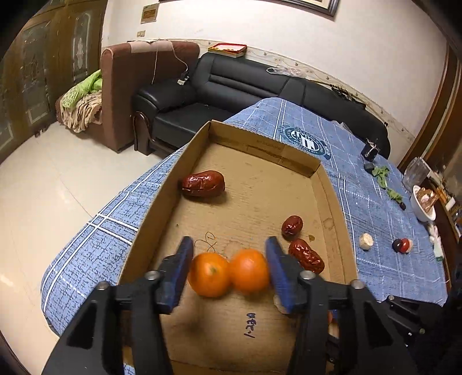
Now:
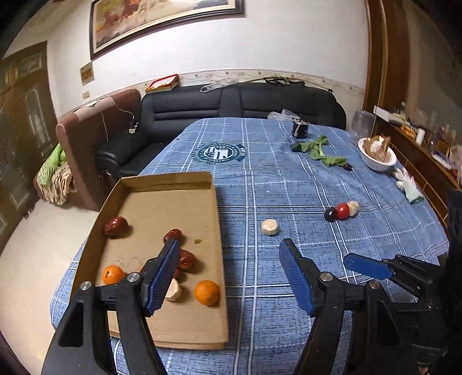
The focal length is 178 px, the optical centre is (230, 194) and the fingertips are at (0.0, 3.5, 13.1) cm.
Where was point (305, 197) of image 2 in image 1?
[381, 221]
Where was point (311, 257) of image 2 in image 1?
[386, 279]
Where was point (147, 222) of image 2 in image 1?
[245, 193]
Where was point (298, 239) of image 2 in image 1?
[379, 260]
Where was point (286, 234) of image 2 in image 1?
[373, 252]
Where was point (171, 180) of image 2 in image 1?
[274, 150]
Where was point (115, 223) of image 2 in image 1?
[207, 179]
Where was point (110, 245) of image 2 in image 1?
[187, 210]
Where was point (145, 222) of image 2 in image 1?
[241, 191]
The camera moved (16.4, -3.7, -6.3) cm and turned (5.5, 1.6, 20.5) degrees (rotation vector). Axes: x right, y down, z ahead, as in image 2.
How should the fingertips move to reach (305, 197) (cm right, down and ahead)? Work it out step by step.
In image 1: (381, 221)
Lens distortion: too large to triangulate
Estimated depth ≈ 34.6 cm
Right of the camera ≈ 15.6 cm
Down from the camera ≈ 0.6 cm
Offset = (right, down, depth) - fingertips = (15.6, 0.6, 34.6) - (0.0, 3.5, 13.1) = (15.6, -2.9, 21.5) cm
Between the fingers? no
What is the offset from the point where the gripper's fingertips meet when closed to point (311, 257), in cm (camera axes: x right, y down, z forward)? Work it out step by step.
In image 1: (386, 279)
Lens distortion: too large to triangulate
Estimated depth ≈ 24.0 cm
Right of the camera ≈ 12.4 cm
Down from the camera ≈ 9.7 cm
Offset = (right, down, depth) - fingertips = (12.4, 9.7, 24.0) - (0.0, 3.5, 13.1) = (12.4, 6.2, 10.9) cm
Between the fingers? no
